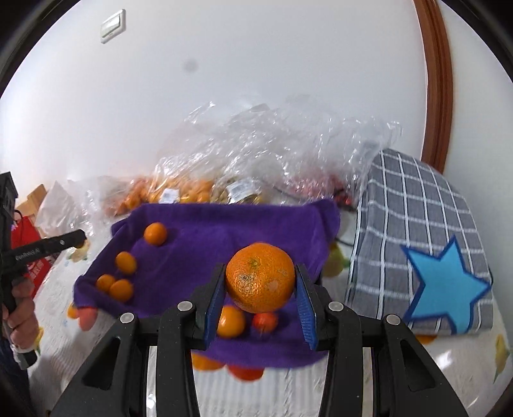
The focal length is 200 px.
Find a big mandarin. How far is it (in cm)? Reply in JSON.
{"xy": [260, 275], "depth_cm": 9.8}
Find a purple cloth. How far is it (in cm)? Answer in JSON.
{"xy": [205, 235], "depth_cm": 30.8}
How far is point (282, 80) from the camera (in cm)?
34.1
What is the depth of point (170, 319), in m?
0.07
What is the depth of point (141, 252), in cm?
28.6
